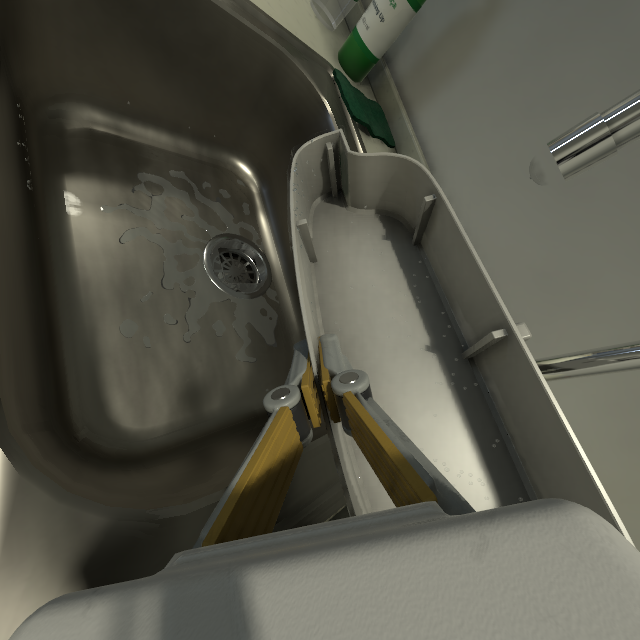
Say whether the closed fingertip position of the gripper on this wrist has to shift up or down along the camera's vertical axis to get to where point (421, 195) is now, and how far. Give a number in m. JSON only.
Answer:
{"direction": "up", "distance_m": 0.114}

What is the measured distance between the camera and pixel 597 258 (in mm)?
352

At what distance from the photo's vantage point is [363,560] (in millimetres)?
41

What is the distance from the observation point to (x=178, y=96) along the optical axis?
0.381m

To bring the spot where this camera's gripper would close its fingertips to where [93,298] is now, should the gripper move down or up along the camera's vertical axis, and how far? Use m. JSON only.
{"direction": "up", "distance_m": 0.050}

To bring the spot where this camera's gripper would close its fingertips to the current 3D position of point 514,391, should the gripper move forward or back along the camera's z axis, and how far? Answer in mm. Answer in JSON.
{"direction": "back", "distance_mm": 22}

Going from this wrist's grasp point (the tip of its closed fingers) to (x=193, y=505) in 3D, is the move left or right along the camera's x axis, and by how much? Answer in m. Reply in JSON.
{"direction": "left", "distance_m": 0.068}

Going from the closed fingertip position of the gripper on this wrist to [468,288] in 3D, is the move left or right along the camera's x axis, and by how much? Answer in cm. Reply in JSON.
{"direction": "right", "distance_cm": 9.0}

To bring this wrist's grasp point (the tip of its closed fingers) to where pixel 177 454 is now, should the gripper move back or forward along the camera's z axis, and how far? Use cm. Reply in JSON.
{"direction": "forward", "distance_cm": 10.1}

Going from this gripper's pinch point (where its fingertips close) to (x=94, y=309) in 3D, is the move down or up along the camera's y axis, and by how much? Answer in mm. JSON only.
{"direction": "up", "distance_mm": 38}

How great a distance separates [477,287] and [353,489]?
0.128 meters

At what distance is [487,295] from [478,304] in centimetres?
1.2

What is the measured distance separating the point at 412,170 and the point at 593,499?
0.197m

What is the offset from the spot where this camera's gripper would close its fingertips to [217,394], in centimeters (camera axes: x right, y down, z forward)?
(-13.0, 6.7, 18.1)

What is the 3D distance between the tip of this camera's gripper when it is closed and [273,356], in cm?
26.2

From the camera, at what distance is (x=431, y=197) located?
17.8 cm

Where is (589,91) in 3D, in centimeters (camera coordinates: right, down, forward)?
(33.4, -28.3, 34.3)

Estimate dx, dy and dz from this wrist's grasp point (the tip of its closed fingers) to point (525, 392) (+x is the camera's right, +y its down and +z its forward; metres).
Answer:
(0.103, 0.009, -0.031)

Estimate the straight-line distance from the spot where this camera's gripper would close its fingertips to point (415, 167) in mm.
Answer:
145

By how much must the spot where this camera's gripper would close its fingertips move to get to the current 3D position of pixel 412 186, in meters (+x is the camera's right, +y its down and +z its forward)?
(0.066, -0.123, 0.028)
